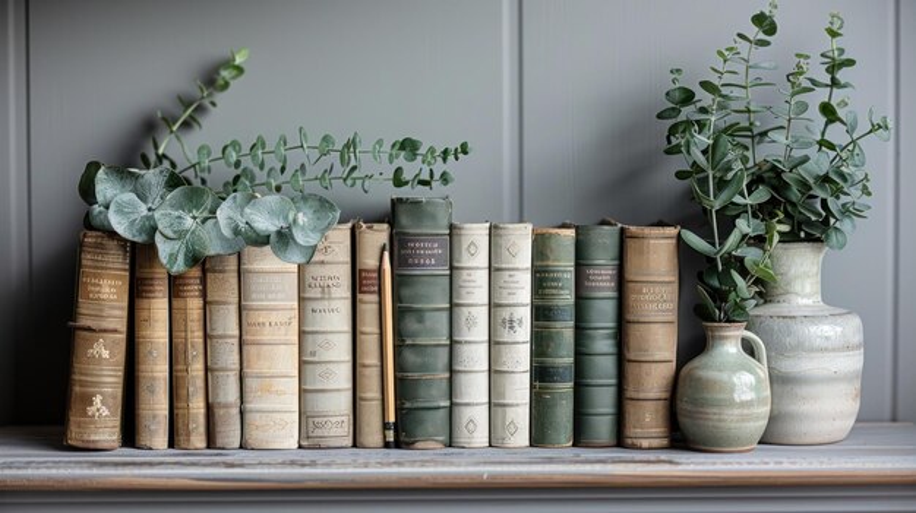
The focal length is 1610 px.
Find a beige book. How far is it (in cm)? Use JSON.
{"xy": [328, 342], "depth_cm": 144.0}
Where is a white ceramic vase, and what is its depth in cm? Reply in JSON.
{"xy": [808, 352], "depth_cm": 144.2}
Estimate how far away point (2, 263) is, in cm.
155.3
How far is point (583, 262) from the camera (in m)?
1.46
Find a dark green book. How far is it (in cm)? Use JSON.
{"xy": [423, 320], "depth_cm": 143.9}
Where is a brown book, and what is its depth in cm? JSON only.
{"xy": [368, 333], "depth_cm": 144.3}
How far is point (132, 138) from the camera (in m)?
1.55
